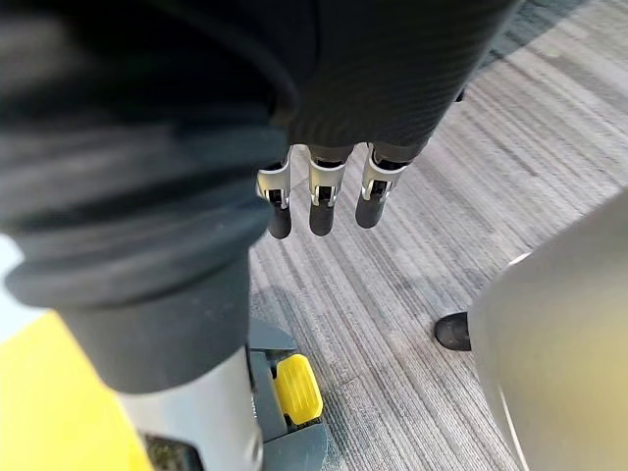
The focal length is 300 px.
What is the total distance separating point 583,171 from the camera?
0.523m

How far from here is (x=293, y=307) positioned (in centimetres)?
66.9

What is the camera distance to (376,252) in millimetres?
626

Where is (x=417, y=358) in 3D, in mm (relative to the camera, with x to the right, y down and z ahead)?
(205, 200, 538)

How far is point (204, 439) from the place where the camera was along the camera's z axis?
62 millimetres

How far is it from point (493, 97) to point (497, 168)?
0.571 feet

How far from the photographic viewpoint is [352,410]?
0.556 meters

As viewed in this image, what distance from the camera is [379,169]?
133mm

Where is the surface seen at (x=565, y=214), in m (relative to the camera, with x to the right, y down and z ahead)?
(0.458, -0.060, 0.515)

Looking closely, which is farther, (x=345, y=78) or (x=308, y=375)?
(x=308, y=375)

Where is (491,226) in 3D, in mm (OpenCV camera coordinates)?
(350, -42, 555)

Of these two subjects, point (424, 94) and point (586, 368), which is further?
point (586, 368)

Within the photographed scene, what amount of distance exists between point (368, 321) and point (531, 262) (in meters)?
0.452

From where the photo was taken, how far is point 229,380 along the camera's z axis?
0.065m

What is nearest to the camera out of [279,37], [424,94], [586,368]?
[279,37]

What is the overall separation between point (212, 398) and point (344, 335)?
1.870ft

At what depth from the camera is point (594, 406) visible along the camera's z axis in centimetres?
12.0

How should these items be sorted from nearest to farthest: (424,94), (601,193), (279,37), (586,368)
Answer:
1. (279,37)
2. (424,94)
3. (586,368)
4. (601,193)

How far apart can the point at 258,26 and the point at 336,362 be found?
2.014 feet

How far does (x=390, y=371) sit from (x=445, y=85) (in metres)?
0.564

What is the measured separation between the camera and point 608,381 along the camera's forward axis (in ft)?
0.382

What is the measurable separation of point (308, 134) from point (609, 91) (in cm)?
78.7

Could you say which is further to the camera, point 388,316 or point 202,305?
point 388,316
